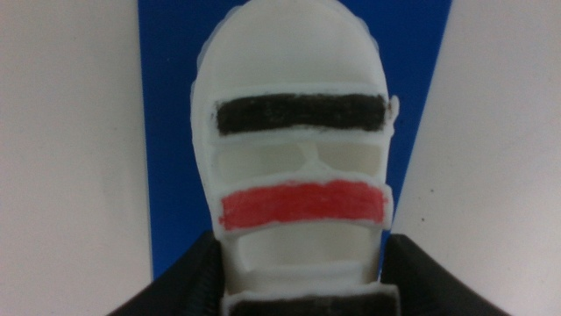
**Question:** Where in the image can you see a shoe?
**Answer:** (296, 158)

**Question:** Is it the surface at (308, 109) or the surface at (195, 74) that's farther from the camera? Answer in a sentence.
**Answer:** The surface at (195, 74) is the farther one.

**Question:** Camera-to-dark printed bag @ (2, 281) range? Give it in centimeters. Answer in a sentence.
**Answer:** I can't find the dark printed bag in this picture.

**Question:** Is the surface at (442, 80) less than 6.3 cm away from where the picture was taken?
**Answer:** no

